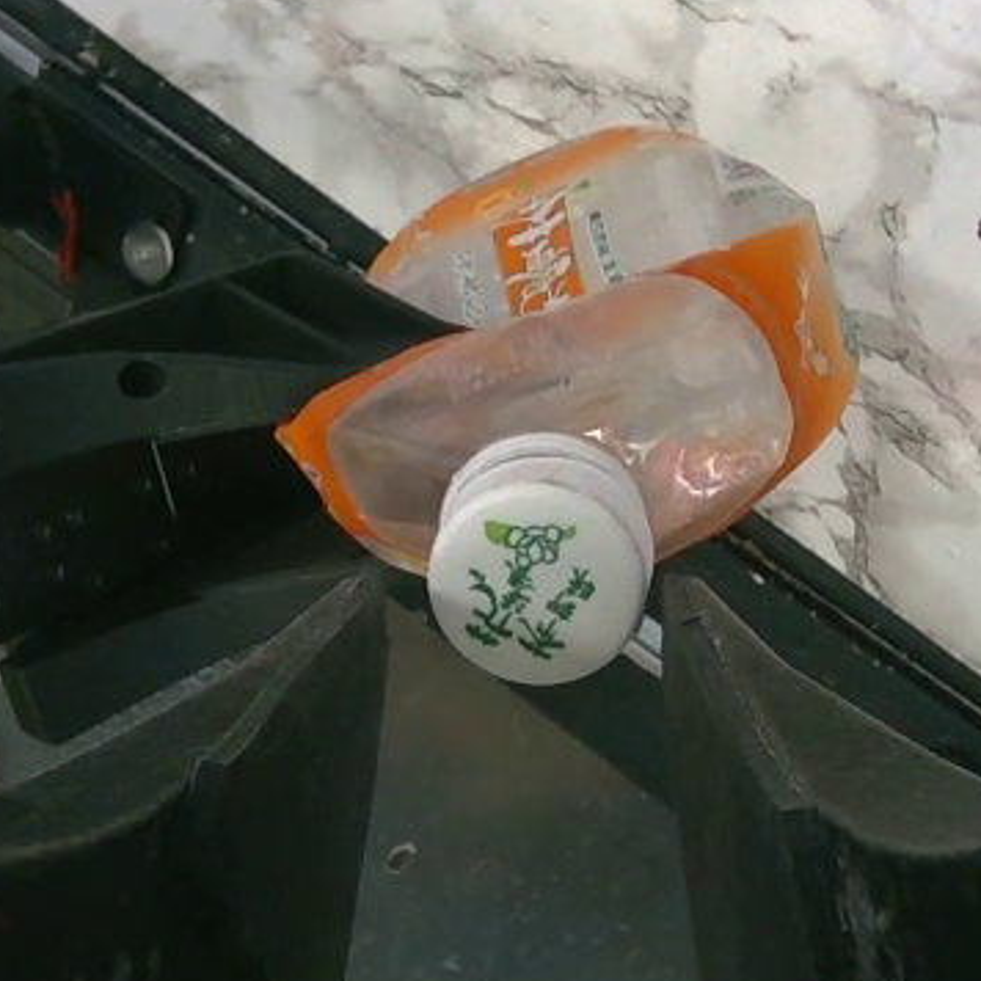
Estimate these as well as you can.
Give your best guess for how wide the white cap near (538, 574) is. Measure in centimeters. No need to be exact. 3 cm
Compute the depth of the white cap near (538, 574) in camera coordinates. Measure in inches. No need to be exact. 6 in
